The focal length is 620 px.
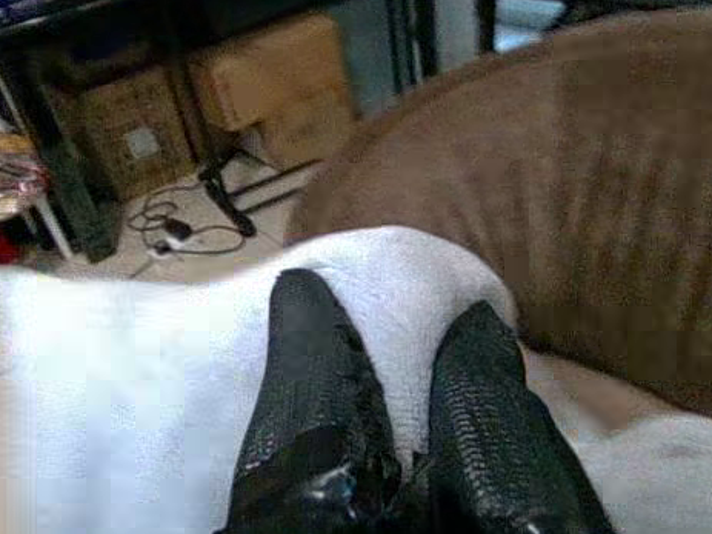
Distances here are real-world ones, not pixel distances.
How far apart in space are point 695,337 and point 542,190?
0.694 ft

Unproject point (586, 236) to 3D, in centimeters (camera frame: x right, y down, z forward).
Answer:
(24.7, -3.3, 67.7)

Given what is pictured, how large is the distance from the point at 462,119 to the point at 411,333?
2.167 ft

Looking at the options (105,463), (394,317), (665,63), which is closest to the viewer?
(394,317)

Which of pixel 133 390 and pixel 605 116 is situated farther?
pixel 605 116

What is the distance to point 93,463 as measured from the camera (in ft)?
0.37

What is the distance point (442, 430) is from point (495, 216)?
66.4cm

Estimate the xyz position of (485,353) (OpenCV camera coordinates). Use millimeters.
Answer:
(15, 10, 74)

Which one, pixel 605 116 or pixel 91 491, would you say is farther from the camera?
pixel 605 116

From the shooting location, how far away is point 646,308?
655 mm

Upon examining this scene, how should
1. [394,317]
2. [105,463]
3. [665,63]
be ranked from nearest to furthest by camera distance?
[394,317]
[105,463]
[665,63]

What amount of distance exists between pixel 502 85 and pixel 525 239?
0.575 feet

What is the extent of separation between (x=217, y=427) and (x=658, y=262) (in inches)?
24.62

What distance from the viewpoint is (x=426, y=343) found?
76 millimetres

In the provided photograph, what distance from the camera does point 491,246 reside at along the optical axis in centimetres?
72.0

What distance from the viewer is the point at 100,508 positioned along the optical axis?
10.9cm

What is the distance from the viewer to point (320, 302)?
0.261ft

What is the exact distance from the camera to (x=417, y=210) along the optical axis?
0.71 metres

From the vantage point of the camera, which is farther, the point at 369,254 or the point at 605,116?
the point at 605,116

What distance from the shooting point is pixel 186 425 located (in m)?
0.10

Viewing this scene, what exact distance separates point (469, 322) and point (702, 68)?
64.7 centimetres

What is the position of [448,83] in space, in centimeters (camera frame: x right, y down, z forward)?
(10.8, -21.5, 73.2)

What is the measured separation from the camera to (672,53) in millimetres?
629
